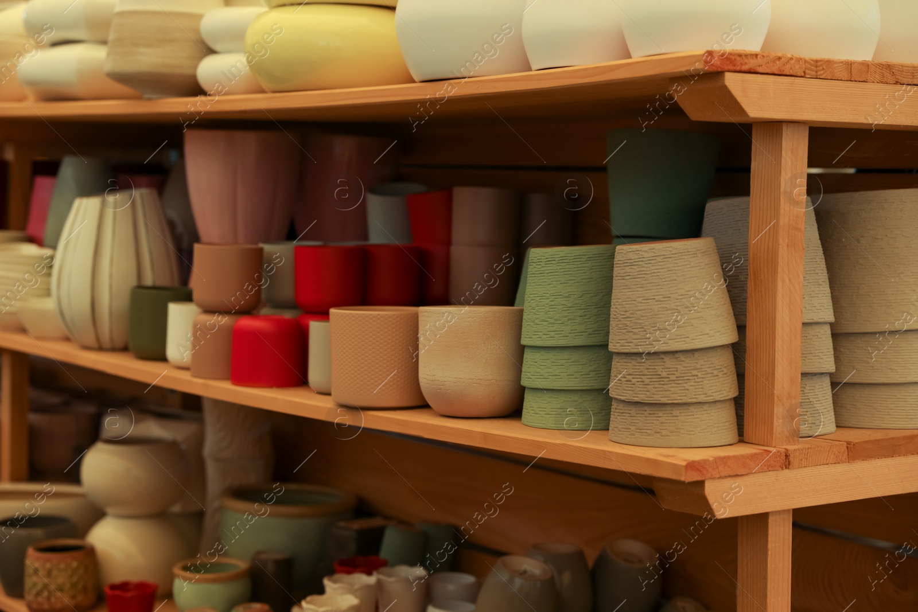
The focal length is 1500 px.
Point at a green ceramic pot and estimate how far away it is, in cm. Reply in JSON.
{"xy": [284, 524], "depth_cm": 243.3}
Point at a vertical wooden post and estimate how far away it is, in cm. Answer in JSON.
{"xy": [774, 283], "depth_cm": 168.4}
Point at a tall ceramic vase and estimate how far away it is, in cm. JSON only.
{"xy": [110, 263], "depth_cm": 243.2}
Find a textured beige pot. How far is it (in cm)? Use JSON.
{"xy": [470, 359], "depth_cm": 186.9}
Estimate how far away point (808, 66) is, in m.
1.677
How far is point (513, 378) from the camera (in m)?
1.880
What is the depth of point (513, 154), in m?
2.327
